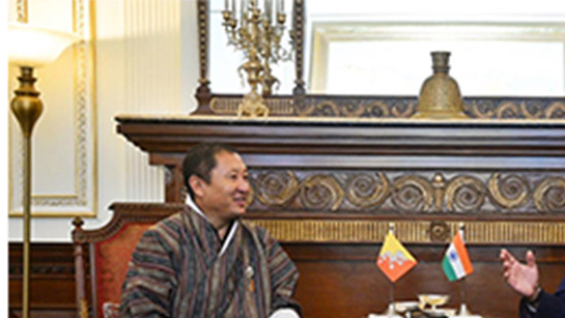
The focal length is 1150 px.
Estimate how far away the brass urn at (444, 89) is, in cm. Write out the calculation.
Edges: (440, 50), (440, 119)
Actual span ≈ 26.8 cm
Span in the image = 119 - 50 = 69 px
Depth = focal length * actual span / span in the image = 1150 * 26.8 / 69 = 446.7 cm
